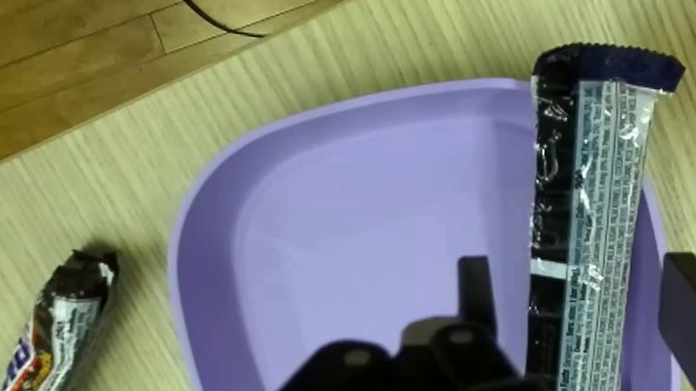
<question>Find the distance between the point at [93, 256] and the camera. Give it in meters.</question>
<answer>Maybe 0.289 meters.</answer>
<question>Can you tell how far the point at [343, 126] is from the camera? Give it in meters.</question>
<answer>I'd say 0.264 meters.</answer>
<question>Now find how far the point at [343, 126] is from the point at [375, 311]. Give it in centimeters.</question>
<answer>Approximately 7.9 centimeters.</answer>
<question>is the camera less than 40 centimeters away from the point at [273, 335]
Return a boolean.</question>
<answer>True</answer>
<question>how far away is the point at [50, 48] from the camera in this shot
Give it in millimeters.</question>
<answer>It's about 1044 millimeters away.</answer>
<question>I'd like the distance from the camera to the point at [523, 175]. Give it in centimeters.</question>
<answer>That's 26.6 centimeters.</answer>
